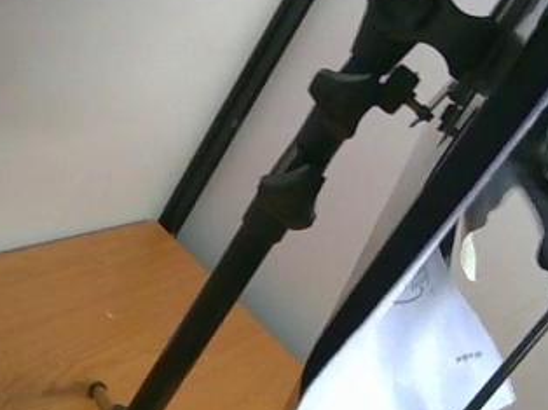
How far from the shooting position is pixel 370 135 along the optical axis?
0.900 meters

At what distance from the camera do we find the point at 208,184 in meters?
1.047

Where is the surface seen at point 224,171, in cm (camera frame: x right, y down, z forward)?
(-7.5, -4.9, 103.2)

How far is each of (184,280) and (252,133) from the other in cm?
23.3

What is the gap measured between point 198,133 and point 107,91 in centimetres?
22.6

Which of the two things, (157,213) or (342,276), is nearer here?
(342,276)

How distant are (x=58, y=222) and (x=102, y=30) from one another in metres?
0.276

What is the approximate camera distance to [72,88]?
2.371ft

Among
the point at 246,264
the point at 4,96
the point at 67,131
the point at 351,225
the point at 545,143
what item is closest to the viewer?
the point at 545,143

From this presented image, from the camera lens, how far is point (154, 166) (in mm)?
950

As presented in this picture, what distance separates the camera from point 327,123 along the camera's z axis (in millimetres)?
268

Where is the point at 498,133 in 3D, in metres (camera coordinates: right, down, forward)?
(0.033, -0.011, 0.102)

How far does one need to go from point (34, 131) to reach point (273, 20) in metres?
0.370

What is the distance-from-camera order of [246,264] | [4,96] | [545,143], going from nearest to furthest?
[545,143]
[246,264]
[4,96]

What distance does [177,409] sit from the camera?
752mm

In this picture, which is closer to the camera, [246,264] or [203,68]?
[246,264]

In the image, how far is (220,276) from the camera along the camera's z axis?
0.326m

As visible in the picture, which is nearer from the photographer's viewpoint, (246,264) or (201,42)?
(246,264)

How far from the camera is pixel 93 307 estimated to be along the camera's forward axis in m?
0.814

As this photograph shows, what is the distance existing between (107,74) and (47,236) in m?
0.241

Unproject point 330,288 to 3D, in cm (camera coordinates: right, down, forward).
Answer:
(7.9, 11.7, 95.5)

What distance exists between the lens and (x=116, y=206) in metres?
0.943
